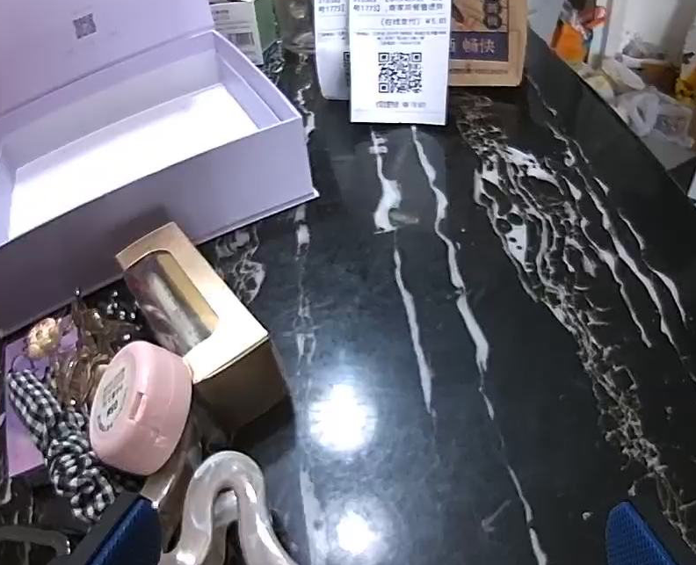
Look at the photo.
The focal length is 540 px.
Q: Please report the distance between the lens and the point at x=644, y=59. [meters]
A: Looks like 1.781 metres.
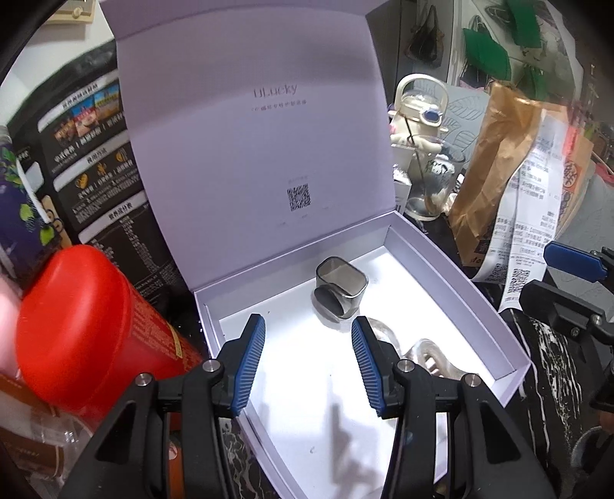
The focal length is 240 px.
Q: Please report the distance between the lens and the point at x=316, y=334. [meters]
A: Looks like 0.212 metres.
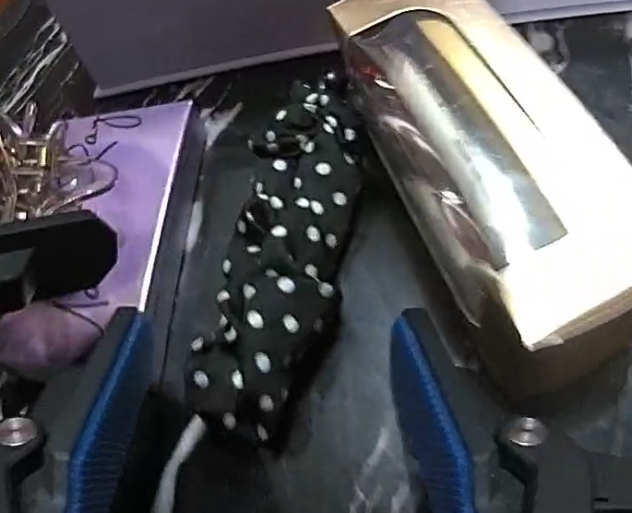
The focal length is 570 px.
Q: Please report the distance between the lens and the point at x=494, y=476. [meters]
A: Looks like 0.076 metres.
